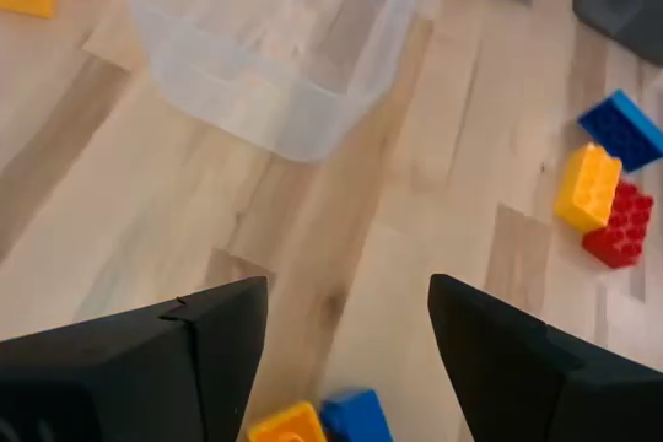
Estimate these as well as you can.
A person stands in front of the camera, facing it. Which of their hands, right or left, is farther from the red block at x=612, y=243? Format: JSON
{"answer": "right"}

Which of the gripper's sides, left or right, faces the blue block at x=618, y=124 from the wrist camera's view? Format: JSON
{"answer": "right"}

